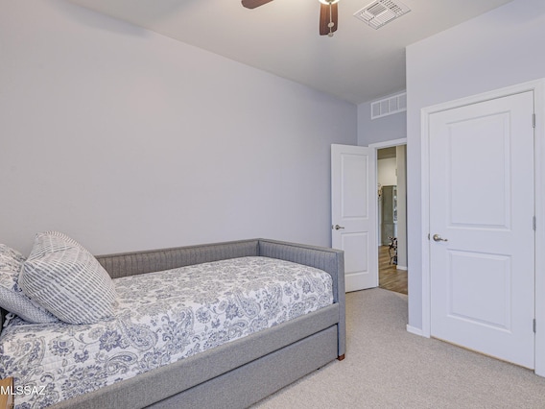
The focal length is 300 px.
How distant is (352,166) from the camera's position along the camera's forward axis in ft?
13.7

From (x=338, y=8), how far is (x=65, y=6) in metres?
2.03

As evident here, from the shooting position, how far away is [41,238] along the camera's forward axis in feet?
5.68

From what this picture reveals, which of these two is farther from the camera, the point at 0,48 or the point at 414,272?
the point at 414,272

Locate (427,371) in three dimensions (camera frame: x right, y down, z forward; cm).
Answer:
(113, 121, 217)

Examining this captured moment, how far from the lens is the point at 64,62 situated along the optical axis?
2169 mm

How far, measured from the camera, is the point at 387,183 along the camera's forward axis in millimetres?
8325

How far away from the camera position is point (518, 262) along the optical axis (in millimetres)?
2224

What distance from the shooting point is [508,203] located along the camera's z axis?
2.27 metres

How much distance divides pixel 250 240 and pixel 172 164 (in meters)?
1.11

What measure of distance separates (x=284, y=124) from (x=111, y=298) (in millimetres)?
2750

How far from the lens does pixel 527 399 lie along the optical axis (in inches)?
72.5

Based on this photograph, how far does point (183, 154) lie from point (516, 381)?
10.2 ft

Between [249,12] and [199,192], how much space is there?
5.21 feet

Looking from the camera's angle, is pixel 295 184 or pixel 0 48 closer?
pixel 0 48

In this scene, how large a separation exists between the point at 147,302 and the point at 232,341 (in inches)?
21.1

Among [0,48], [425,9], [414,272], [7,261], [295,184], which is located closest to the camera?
[7,261]

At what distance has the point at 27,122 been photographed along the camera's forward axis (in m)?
2.04

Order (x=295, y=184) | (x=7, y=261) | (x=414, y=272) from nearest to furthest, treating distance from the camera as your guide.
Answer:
(x=7, y=261) < (x=414, y=272) < (x=295, y=184)

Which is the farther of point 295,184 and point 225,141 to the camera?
point 295,184

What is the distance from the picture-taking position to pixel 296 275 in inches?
86.7

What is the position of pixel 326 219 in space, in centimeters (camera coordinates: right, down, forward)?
(74, 20, 404)

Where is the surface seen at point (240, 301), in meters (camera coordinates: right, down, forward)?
(-0.20, 0.60, 1.80)
